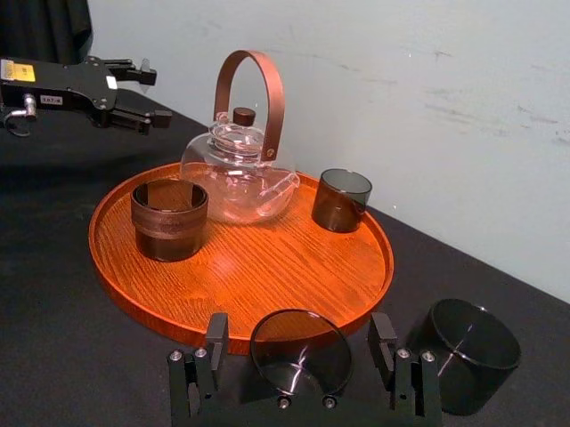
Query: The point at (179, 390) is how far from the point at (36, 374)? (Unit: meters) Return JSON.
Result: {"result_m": 0.158}
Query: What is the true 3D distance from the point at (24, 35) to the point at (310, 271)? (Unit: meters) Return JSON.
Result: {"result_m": 0.889}
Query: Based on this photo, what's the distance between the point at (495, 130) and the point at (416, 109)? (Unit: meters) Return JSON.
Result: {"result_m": 0.097}
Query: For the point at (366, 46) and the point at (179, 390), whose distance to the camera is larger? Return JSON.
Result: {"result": "point at (366, 46)"}
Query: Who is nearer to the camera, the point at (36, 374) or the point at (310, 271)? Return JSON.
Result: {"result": "point at (36, 374)"}
